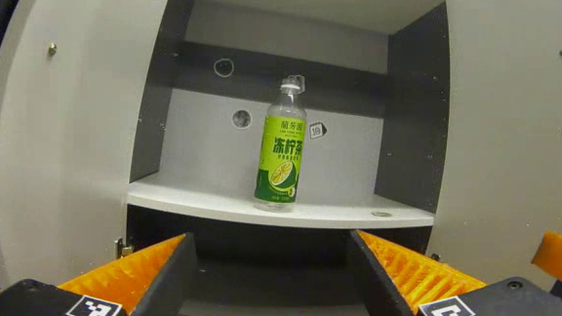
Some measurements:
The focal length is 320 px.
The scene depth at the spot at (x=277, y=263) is 26.0in.
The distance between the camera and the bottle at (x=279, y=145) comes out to 16.4in.
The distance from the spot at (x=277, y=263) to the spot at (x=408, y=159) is 14.5in.
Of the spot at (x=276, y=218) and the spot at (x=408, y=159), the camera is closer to the spot at (x=276, y=218).
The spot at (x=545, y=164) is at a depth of 10.0in.
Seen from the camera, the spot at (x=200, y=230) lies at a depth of 24.9in.
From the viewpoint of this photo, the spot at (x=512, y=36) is 11.6in away.
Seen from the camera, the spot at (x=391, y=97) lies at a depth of 25.6in.
